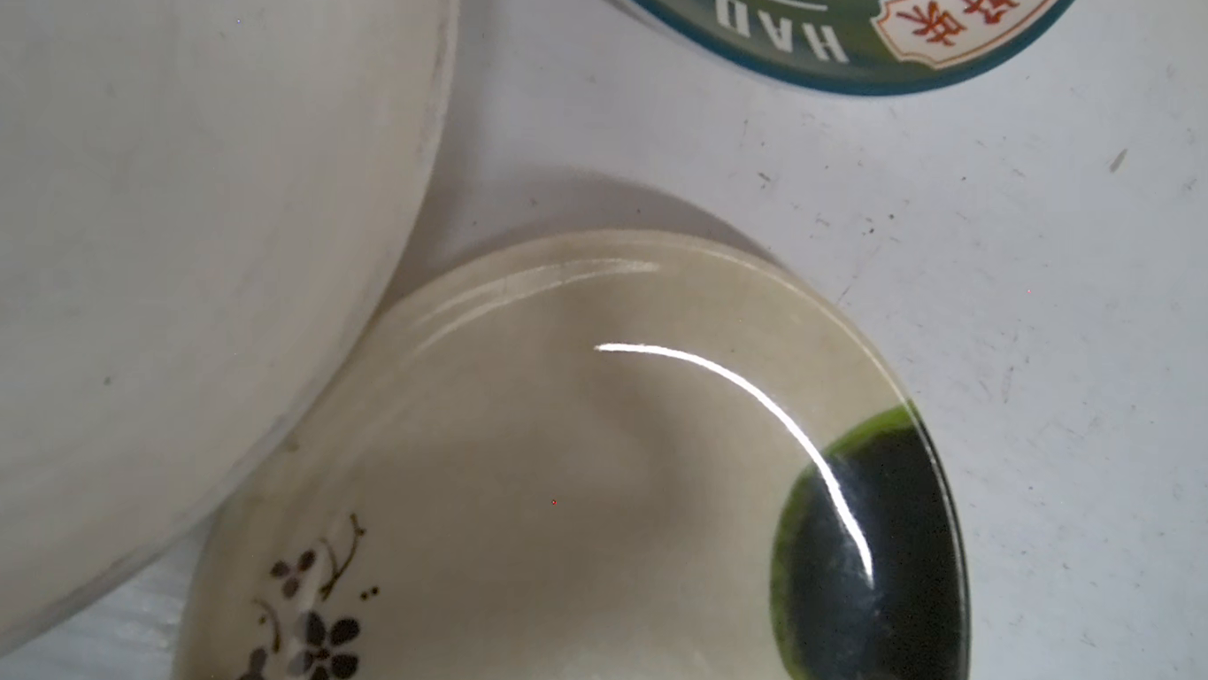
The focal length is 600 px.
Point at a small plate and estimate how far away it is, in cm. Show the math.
Location: (566, 571)
Edges: (199, 570), (962, 566)
Size in pixels = √((962 − 199)² + (570 − 566)²) = 763 px
Real size ≈ 15.2 cm
Distance = focal length × real size / size in pixels = 600 × 15.2 / 763 = 12.0 cm
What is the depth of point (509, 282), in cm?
10.9
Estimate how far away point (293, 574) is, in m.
0.106
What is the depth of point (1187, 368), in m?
0.170
